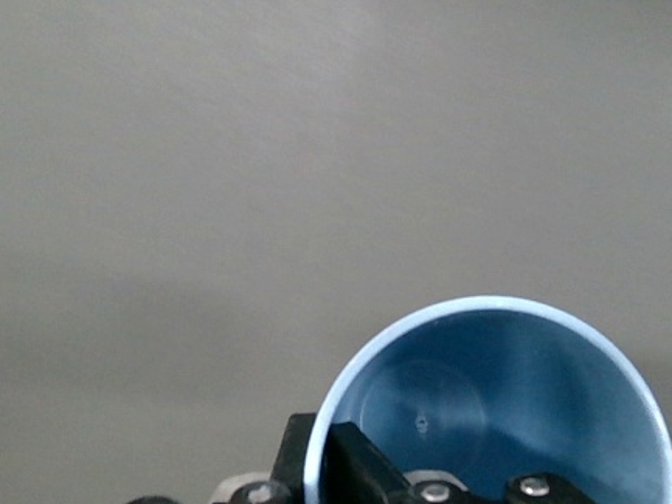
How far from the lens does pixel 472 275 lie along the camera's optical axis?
0.380 m

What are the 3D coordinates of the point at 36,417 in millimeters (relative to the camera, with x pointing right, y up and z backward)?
(-208, -116, -430)

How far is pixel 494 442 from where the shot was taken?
7.75 inches

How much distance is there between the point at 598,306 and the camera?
0.374 metres

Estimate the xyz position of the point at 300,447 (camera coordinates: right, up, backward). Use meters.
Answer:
(-0.008, -0.046, -0.143)

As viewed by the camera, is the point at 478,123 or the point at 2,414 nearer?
the point at 478,123

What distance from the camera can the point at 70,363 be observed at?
421 millimetres

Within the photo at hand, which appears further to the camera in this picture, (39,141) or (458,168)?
(39,141)

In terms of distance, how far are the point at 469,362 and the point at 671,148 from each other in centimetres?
24.7

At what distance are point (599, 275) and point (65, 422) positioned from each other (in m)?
0.373

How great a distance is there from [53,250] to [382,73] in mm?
247

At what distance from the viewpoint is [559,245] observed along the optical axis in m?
0.372

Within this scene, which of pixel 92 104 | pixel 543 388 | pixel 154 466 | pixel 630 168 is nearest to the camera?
pixel 543 388

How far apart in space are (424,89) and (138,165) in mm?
190

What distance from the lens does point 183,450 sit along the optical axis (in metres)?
0.419

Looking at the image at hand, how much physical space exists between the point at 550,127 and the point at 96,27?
293 millimetres

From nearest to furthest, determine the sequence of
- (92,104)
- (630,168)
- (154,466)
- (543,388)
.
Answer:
1. (543,388)
2. (630,168)
3. (92,104)
4. (154,466)

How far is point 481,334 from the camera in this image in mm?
185

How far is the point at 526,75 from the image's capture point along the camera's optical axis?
0.361 metres

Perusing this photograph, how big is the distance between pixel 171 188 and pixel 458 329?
0.263 meters

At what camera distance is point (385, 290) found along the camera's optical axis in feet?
1.274

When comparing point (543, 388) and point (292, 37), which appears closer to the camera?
point (543, 388)

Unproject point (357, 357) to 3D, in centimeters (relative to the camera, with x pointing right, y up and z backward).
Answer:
(0.5, -2.5, -14.5)
